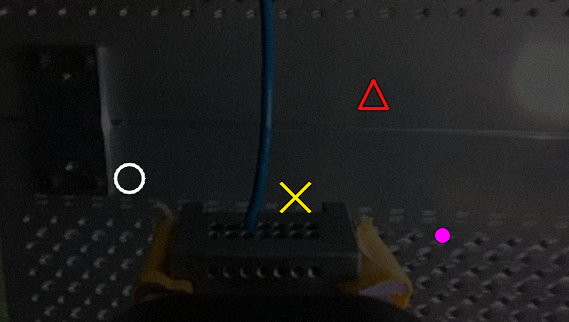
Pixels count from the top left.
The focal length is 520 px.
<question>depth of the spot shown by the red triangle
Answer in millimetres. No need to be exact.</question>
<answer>~325 mm.</answer>
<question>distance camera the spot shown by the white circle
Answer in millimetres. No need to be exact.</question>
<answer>~347 mm.</answer>
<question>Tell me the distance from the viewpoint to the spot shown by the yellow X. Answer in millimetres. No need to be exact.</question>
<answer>~343 mm.</answer>
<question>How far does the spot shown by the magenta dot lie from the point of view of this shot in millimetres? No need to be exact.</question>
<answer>~342 mm.</answer>
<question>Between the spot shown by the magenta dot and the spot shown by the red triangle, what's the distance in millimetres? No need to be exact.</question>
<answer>~101 mm.</answer>
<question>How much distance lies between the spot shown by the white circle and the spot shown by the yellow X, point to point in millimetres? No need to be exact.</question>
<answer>~112 mm.</answer>
